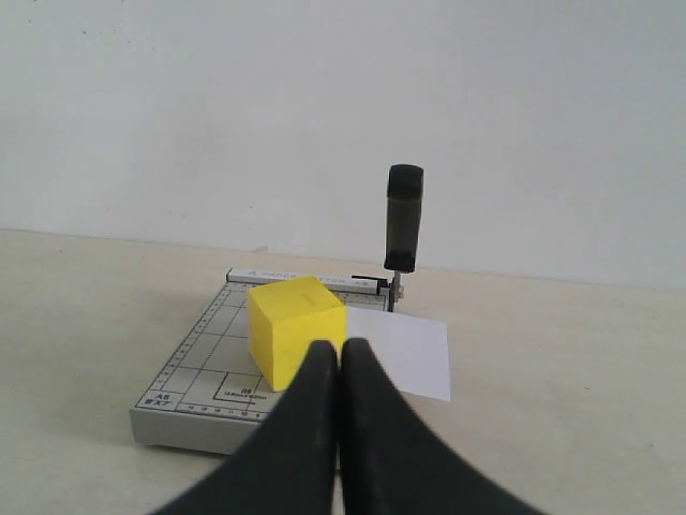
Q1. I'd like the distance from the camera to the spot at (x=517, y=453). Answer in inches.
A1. 16.0

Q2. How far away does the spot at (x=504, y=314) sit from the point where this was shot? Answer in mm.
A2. 597

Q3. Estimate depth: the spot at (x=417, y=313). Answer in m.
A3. 0.595

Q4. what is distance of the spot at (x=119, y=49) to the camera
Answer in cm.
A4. 66.6

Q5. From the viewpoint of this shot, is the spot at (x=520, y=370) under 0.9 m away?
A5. Yes.

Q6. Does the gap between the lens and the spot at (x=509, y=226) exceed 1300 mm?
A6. No.

